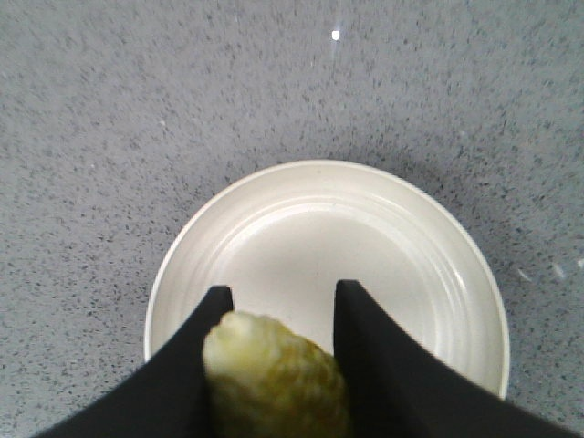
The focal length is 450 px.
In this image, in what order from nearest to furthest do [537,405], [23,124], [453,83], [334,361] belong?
[334,361] → [537,405] → [453,83] → [23,124]

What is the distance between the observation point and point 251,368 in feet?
0.288

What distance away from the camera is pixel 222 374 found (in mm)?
89

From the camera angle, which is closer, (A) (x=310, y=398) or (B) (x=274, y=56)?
(A) (x=310, y=398)

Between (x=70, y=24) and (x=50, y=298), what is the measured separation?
20.3cm

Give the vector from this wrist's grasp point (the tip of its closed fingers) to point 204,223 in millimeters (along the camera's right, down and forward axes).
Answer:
(-46, -16, 152)

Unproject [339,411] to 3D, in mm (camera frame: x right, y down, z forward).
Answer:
(13, 46, 99)

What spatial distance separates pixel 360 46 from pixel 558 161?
14.7 centimetres

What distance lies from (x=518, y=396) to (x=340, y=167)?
165 millimetres

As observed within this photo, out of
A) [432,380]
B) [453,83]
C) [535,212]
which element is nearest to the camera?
[432,380]

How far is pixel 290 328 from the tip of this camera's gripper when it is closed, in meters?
0.159

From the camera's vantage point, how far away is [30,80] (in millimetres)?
337

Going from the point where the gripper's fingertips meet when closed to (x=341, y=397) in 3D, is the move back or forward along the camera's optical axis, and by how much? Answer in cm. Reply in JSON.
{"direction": "back", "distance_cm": 2.0}

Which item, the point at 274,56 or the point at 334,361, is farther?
the point at 274,56

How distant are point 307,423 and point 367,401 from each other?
14mm

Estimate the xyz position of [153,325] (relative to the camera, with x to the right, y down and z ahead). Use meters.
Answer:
(-0.072, 0.072, 0.260)

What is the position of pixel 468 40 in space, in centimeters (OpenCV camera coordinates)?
(12.7, -10.8, 31.0)

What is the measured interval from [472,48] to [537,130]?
6.9 centimetres

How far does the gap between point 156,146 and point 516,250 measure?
0.241 meters

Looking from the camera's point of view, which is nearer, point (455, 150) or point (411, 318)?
point (411, 318)

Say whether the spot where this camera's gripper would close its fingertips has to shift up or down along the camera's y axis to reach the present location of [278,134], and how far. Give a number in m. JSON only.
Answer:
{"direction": "up", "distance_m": 0.073}

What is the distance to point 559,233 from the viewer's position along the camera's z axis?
27.8 cm

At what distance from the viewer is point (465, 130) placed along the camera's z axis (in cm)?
29.5

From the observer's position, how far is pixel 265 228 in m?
0.282

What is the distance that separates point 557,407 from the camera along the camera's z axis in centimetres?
25.8

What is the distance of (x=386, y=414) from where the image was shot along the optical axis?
0.071m

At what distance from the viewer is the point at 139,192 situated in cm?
30.6
